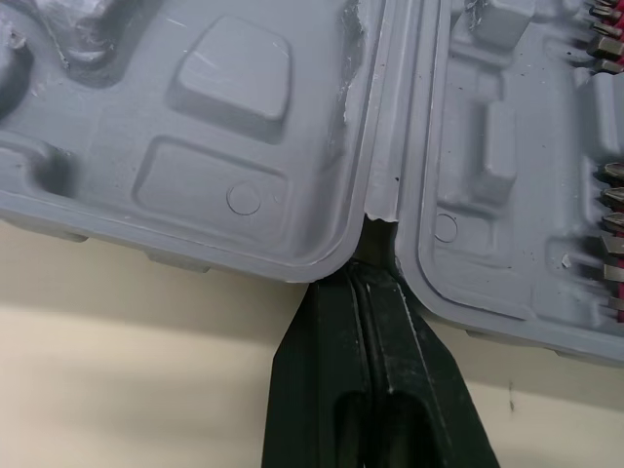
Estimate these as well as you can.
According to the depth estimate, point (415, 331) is 66 millimetres from the camera.
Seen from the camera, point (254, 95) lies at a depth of 96 millimetres.
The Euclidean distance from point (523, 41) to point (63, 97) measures 136 millimetres.
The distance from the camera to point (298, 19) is 110 millimetres.
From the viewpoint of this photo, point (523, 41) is 125 millimetres away.
